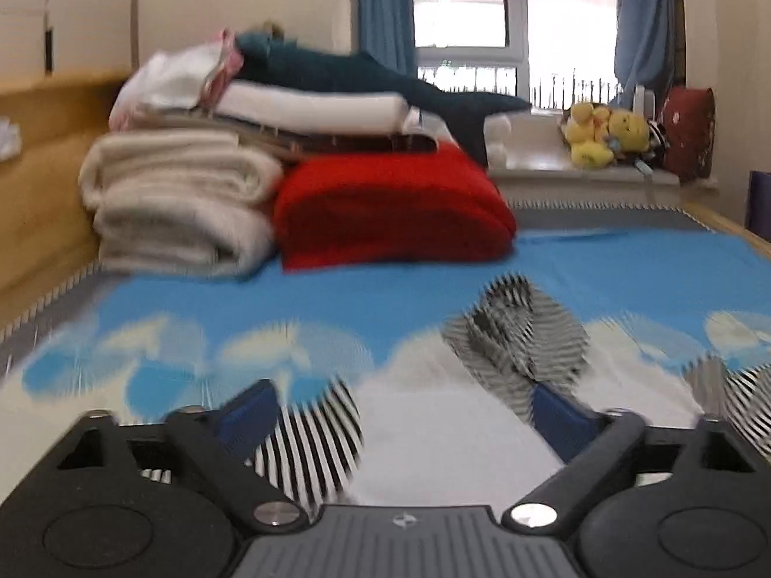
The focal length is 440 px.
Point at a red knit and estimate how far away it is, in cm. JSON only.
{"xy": [341, 208], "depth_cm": 100.5}
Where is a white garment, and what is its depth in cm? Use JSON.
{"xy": [266, 105], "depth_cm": 103.5}
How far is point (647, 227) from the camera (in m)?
1.38
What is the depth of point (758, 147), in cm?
131.1
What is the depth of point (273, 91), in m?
1.05
